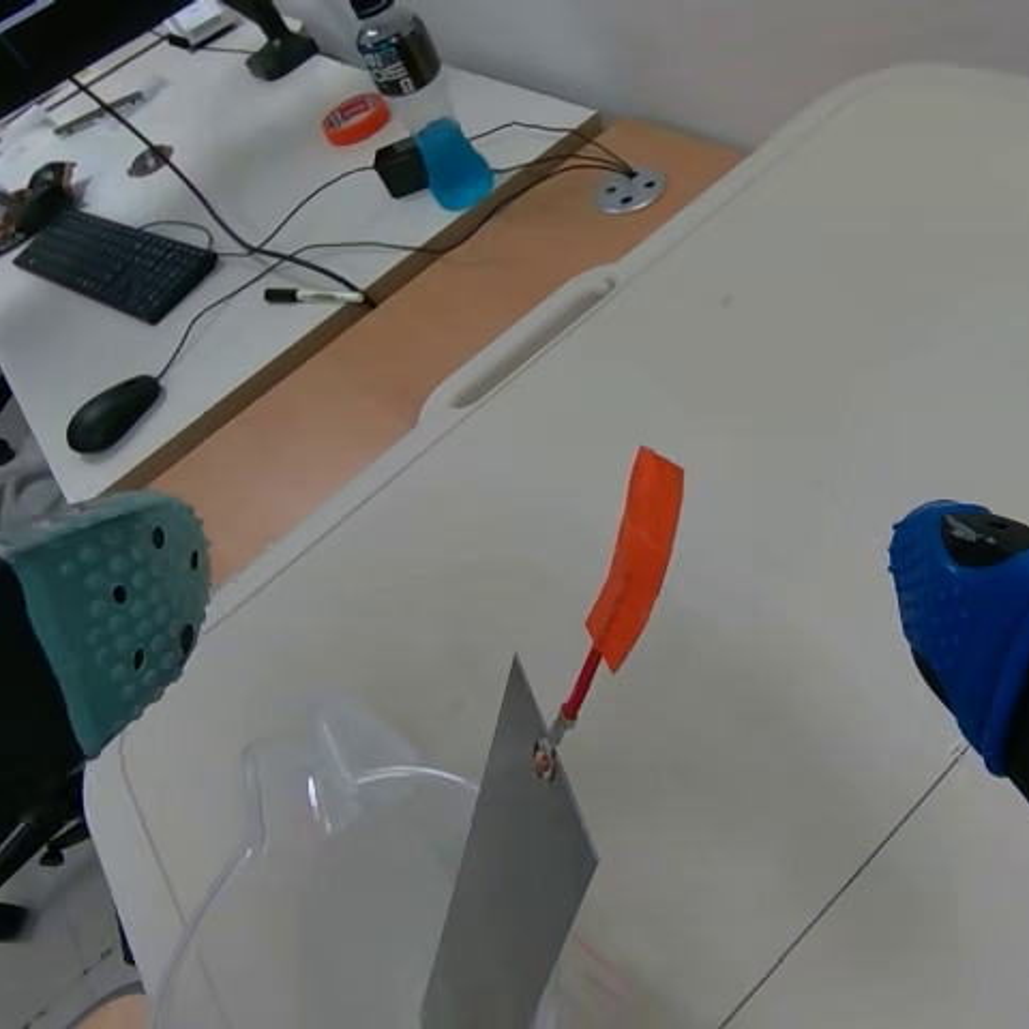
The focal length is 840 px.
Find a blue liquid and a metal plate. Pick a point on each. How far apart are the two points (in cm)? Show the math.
Blue liquid: at (459, 172), depth ~ 89.1 cm
Metal plate: at (622, 194), depth ~ 84.9 cm
Difference in the image plane ~ 17.8 cm
Depth difference = 89.1 - 84.9 = 4.2 cm
Distance = sqrt(difference in the image plane**2 + depth difference**2) = sqrt(17.8**2 + 4.2**2) = 18.3 cm
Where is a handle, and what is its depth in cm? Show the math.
Position in the image: (579, 294)
Opposite edges: (421, 424), (611, 270)
Size in the image = sqrt((611 - 421)**2 + (424 - 270)**2) = 245 px
Actual size ~ 12.5 cm
Distance = focal length * actual size / size in the image = 840 * 12.5 / 245 = 42.9 cm
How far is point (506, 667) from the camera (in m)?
0.314
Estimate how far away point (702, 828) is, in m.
0.263
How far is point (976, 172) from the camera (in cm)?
40.0
